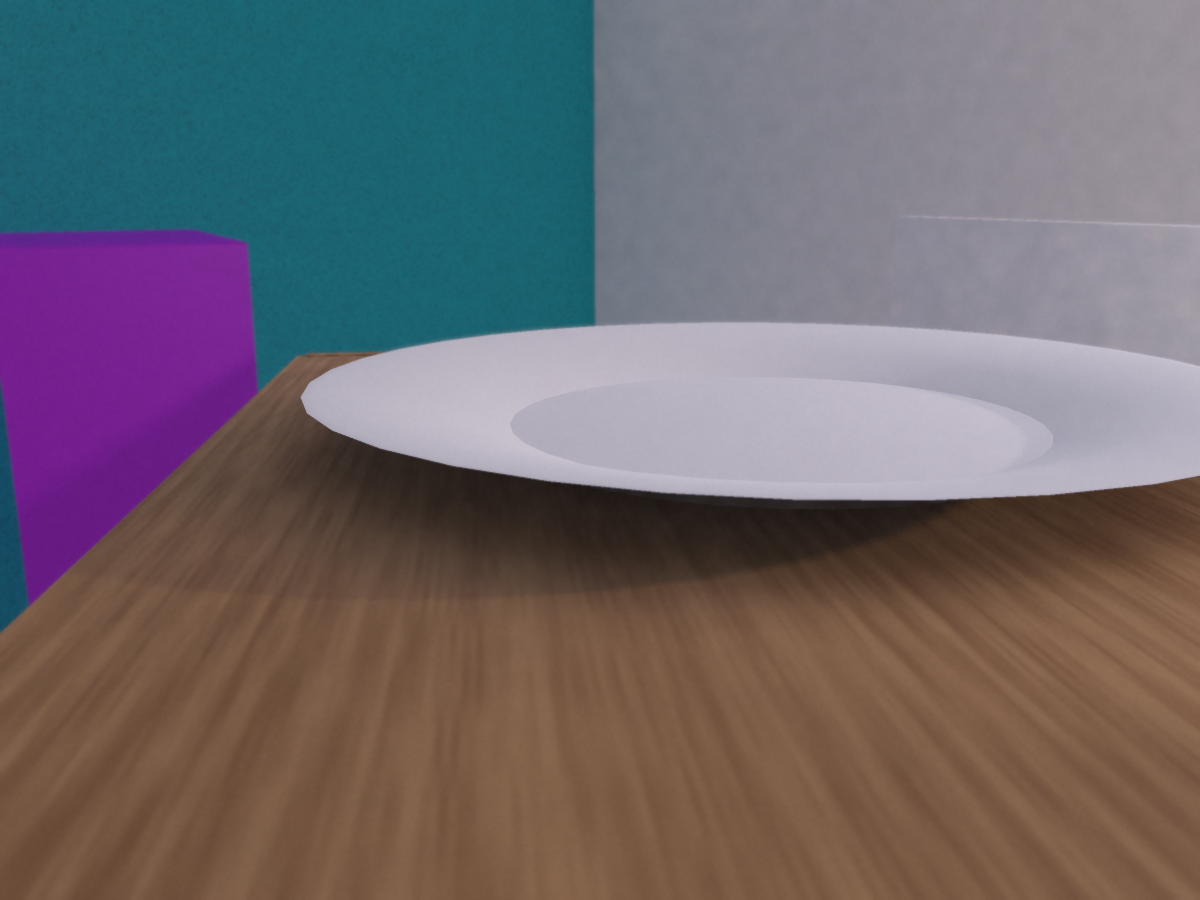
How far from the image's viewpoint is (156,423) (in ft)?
6.39

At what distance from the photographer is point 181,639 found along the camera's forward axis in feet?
0.57

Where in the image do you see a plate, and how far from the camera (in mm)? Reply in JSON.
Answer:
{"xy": [778, 412], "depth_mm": 327}

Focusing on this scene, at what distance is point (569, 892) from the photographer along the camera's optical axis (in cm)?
11.2

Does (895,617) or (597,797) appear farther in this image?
(895,617)

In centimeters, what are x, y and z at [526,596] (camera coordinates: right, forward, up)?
(-1.2, 19.3, -2.5)

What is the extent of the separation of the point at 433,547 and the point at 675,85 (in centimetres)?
383.9

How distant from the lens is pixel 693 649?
0.561 feet

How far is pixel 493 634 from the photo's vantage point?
0.18 metres

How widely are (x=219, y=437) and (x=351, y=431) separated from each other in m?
0.09

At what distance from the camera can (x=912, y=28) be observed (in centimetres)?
321.7

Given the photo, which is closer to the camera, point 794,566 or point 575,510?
point 794,566

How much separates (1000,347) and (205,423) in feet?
5.90

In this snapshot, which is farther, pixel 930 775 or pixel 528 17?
pixel 528 17

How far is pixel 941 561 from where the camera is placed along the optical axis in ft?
0.69

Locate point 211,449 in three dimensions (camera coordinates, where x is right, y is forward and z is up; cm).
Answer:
(-10.3, 30.1, 0.0)

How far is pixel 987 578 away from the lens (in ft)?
0.66

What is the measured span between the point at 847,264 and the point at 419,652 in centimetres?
346.2
